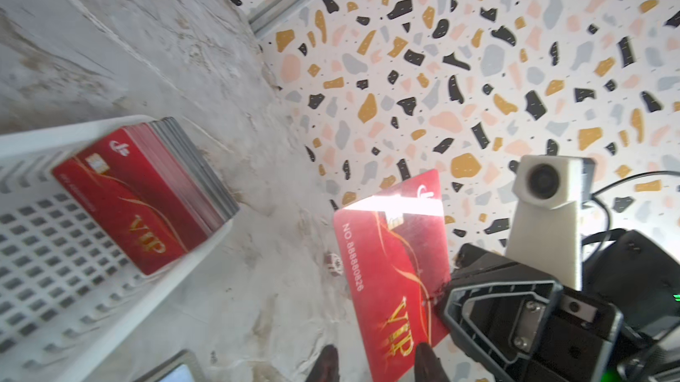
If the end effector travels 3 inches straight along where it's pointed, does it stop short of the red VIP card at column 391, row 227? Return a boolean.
false
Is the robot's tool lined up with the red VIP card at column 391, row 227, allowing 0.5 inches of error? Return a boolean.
false
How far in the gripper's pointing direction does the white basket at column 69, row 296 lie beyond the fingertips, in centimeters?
~6.1 centimeters
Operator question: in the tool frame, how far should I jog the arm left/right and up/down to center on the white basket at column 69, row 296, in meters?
left 0.181 meters, down 0.034 meters
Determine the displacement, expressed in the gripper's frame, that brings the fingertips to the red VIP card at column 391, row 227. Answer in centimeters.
right 0.6 centimeters, up 2.5 centimeters, forward 3.8 centimeters
